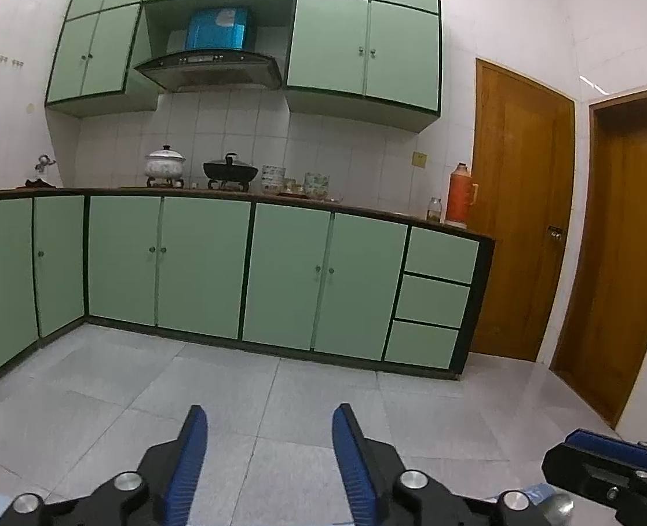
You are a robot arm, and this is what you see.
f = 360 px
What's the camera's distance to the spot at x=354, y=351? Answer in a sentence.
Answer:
The camera sees the spot at x=354, y=351 at a depth of 1.73 meters.
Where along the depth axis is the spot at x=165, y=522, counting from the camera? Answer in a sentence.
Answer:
The camera sees the spot at x=165, y=522 at a depth of 0.06 meters.
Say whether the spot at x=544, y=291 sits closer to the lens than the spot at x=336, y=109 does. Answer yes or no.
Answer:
No.
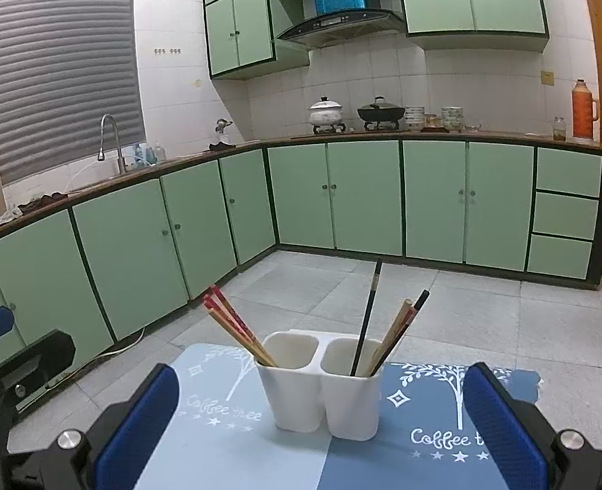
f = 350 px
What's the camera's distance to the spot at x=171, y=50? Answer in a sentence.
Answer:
The camera sees the spot at x=171, y=50 at a depth of 2.11 meters.
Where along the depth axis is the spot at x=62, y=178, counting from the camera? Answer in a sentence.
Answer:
The camera sees the spot at x=62, y=178 at a depth of 1.62 meters.
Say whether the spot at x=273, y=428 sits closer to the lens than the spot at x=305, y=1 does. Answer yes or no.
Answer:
Yes.
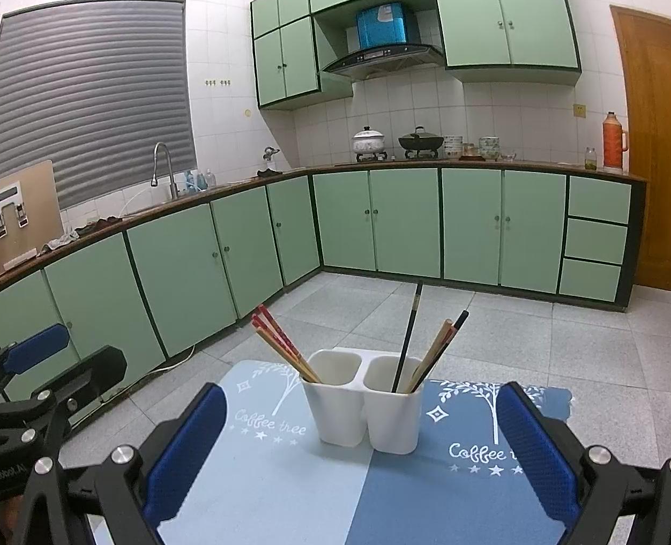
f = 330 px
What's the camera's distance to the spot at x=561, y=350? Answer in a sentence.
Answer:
The camera sees the spot at x=561, y=350 at a depth of 1.21 meters.
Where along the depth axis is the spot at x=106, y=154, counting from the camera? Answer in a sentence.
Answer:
The camera sees the spot at x=106, y=154 at a depth of 1.53 meters.
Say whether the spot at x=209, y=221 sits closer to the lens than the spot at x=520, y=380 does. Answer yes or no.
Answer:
No.
